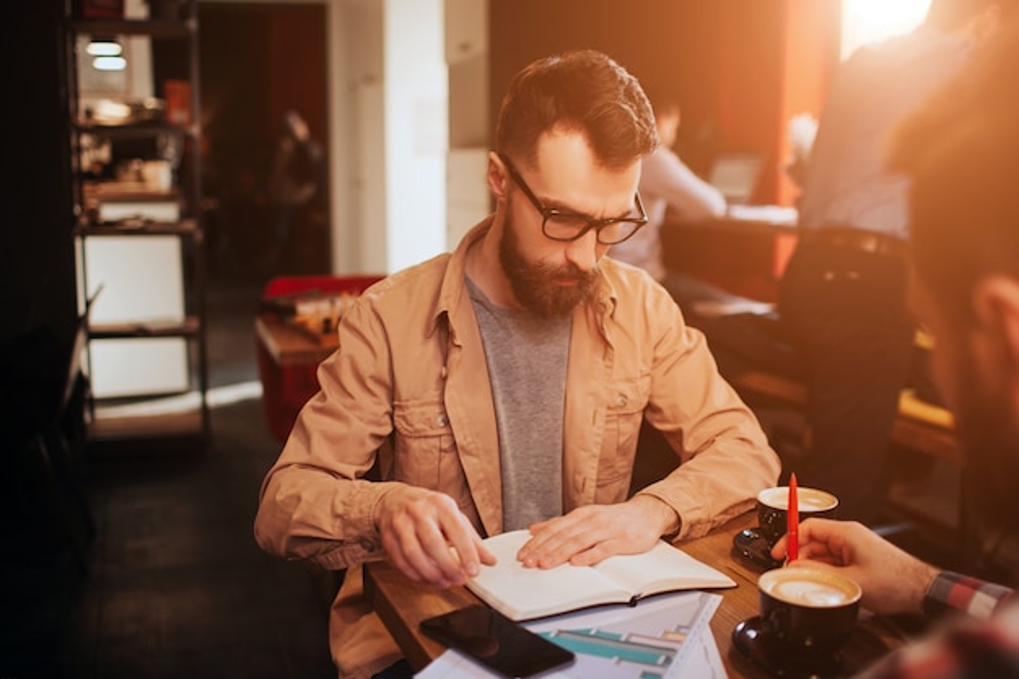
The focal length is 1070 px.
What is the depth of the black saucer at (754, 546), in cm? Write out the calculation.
Endpoints: (732, 542), (778, 542)
Real size ≈ 6.1 cm
Size in pixels = 778 − 732 = 46 px
Distance = focal length × real size ÷ size in pixels = 1070 × 6.1 ÷ 46 = 141.9 cm
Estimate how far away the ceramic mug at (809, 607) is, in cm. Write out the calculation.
Endpoints: (759, 613), (858, 613)
Real size ≈ 10.2 cm
Size in pixels = 858 − 759 = 99 px
Distance = focal length × real size ÷ size in pixels = 1070 × 10.2 ÷ 99 = 110.2 cm
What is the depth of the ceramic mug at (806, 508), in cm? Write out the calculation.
Endpoints: (760, 534), (832, 495)
Real size ≈ 11.1 cm
Size in pixels = √((832 − 760)² + (534 − 495)²) = 82 px
Distance = focal length × real size ÷ size in pixels = 1070 × 11.1 ÷ 82 = 144.8 cm
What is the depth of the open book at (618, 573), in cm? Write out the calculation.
Endpoints: (466, 585), (737, 585)
Real size ≈ 32.6 cm
Size in pixels = 737 − 466 = 271 px
Distance = focal length × real size ÷ size in pixels = 1070 × 32.6 ÷ 271 = 128.7 cm
